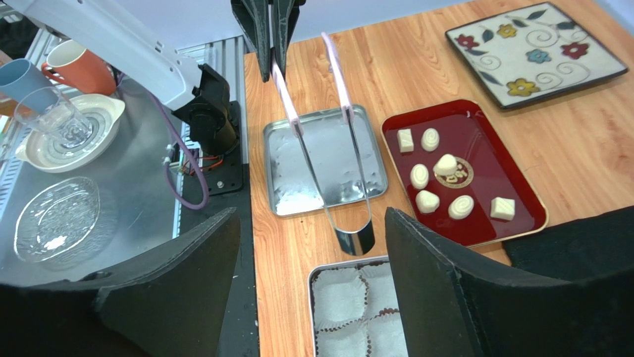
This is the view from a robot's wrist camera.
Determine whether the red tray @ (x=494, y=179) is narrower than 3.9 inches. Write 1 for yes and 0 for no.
0
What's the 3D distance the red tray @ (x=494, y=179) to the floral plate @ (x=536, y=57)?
approximately 10.3 inches
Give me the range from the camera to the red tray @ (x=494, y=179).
approximately 18.3 inches
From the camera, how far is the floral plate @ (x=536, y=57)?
approximately 21.8 inches
